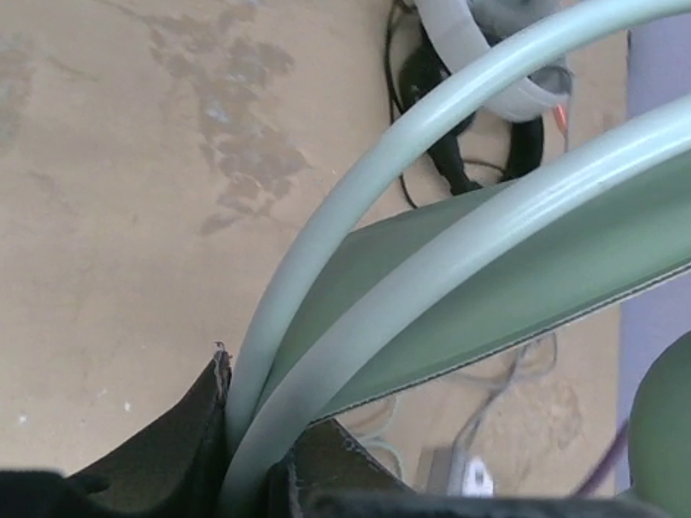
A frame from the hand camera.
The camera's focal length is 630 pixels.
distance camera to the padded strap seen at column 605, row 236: 10.2 cm
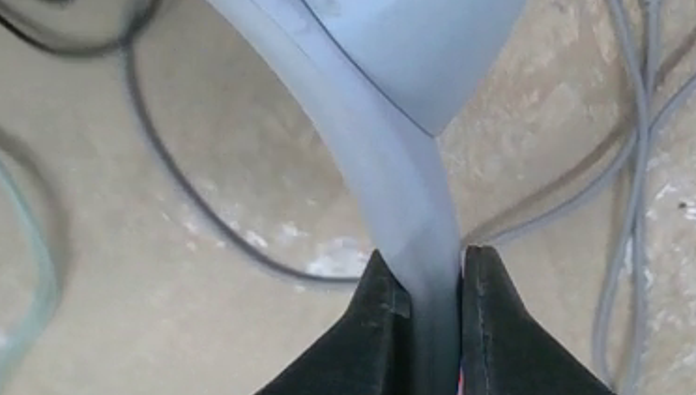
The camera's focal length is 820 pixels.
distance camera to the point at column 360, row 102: 10.8 cm
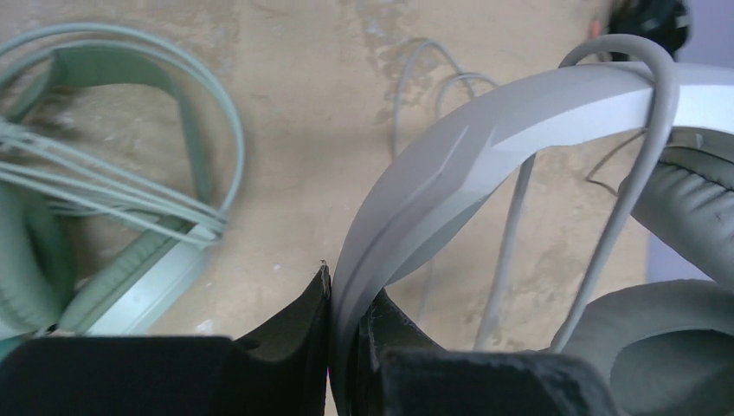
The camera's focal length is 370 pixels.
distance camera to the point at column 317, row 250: 38.7 cm
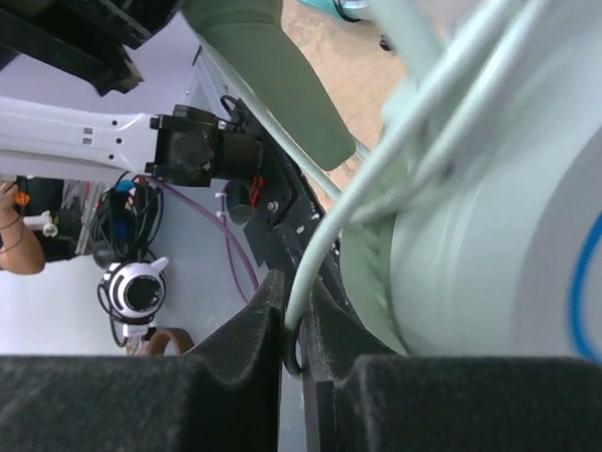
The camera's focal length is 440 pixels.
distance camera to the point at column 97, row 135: 43.8 cm
